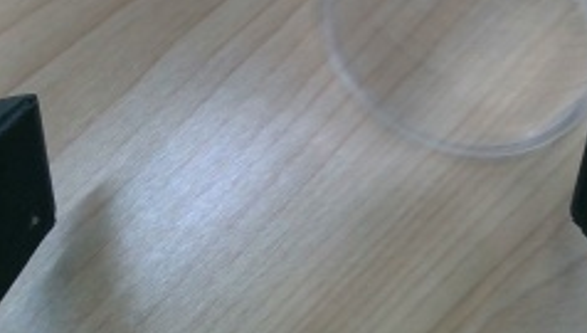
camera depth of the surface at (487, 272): 0.111 metres
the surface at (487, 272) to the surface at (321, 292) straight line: 0.034 metres
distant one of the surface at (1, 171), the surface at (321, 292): the surface at (321, 292)
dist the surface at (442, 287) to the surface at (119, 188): 0.069 metres
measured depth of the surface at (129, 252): 0.108 metres
